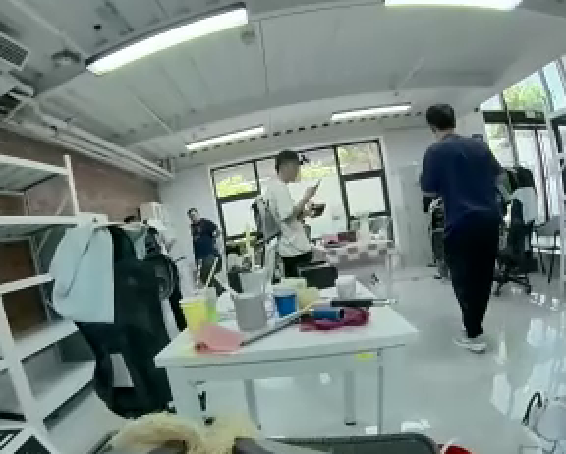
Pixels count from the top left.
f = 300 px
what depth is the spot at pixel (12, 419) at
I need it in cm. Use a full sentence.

From the viewpoint of this photo, the spot at pixel (12, 419) is 110.0 centimeters away.

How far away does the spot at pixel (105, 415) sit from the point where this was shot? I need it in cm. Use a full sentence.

The range from the camera to the spot at pixel (105, 415) is 147.4 centimeters.

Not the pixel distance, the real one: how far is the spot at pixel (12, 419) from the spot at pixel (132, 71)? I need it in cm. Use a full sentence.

A straight line from the spot at pixel (12, 419) to the spot at pixel (132, 71) would be 322.0 centimeters long.

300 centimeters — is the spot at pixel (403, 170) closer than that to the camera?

no

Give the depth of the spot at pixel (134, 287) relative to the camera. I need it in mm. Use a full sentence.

Looking through the camera, the spot at pixel (134, 287) is about 963 millimeters away.

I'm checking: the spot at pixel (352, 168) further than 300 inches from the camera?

no

